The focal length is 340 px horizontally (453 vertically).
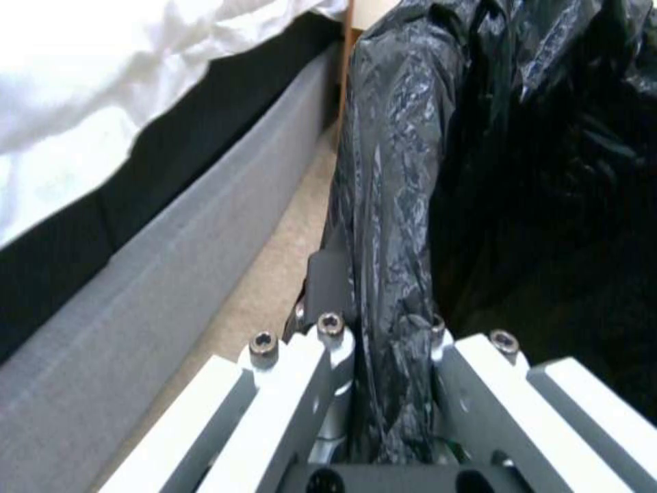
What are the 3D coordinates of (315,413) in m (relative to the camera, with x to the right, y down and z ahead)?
(-0.003, 0.031, 0.083)

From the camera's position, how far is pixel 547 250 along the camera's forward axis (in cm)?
19.5

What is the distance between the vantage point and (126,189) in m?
0.391

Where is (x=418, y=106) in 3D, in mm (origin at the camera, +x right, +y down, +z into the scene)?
(31, -35, 111)

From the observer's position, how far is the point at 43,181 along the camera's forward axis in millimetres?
228

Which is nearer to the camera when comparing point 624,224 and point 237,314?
point 624,224

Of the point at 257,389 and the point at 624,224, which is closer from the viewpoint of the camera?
the point at 257,389

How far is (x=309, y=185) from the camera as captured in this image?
88.5 cm

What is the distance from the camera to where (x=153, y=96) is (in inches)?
12.40

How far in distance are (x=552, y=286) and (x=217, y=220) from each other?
450 mm

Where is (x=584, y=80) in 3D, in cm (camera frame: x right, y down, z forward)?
(12.5, -6.0, 15.9)

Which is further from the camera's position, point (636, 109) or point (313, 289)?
point (636, 109)

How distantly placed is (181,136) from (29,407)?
0.936 ft

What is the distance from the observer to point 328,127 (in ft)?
3.625

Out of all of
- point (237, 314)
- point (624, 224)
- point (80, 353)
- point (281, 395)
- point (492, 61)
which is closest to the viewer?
point (281, 395)

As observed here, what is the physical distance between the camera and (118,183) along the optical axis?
14.82 inches

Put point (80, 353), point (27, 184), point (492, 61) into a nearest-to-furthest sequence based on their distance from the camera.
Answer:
point (492, 61) < point (27, 184) < point (80, 353)

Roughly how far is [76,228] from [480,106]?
0.381 metres

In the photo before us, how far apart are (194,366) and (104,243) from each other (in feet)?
0.710

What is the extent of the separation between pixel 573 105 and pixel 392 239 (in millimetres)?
133

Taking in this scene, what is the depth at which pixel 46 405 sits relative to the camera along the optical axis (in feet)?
1.061

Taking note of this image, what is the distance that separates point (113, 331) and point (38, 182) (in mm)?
193

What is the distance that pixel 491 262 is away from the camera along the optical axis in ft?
0.659
